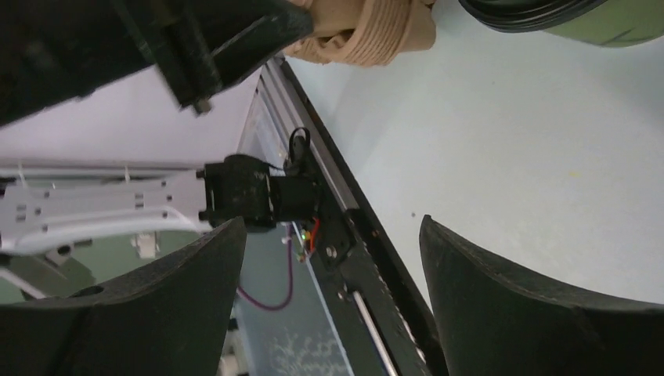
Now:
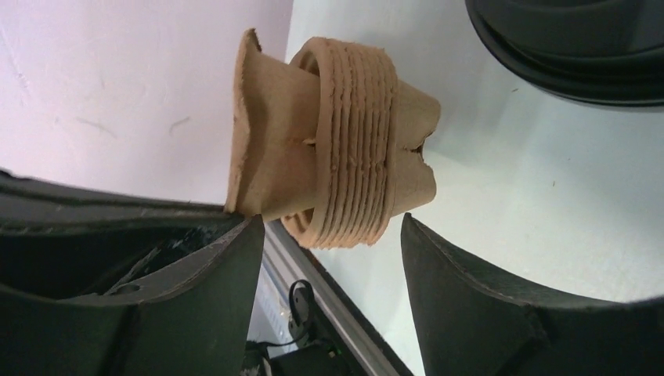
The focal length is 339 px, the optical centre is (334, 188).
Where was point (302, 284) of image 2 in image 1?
[301, 132]
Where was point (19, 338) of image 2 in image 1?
on the gripper
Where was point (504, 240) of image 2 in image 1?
[452, 116]
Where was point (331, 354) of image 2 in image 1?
[313, 183]
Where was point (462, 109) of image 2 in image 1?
[457, 13]
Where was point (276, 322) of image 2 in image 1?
[273, 161]
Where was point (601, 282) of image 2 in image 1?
[494, 149]
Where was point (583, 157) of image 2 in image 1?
[515, 68]
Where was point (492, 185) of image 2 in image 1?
[457, 77]
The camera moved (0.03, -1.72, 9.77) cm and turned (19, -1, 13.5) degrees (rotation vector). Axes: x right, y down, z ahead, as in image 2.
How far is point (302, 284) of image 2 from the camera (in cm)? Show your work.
In image 1: (301, 132)
Lens distortion: small
Corrected for the turn = (301, 132) rotated by (-19, 1, -13.5) degrees = (308, 253)
Disparity in y = 253 − 284 = -31 px
Pixels from centre = 253 − 188 = 65 px
Depth = (focal length × move down − pixels from centre × move ahead) / disparity = (339 × (-1.72) − 65 × 9.77) / (-31) = (-583.08 − 635.05) / (-31) = -1218.13 / (-31) = 39.3 cm
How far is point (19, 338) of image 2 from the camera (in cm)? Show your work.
In image 1: it moves with the camera, so can't triangulate
Depth by eye ≈ 3.8 cm
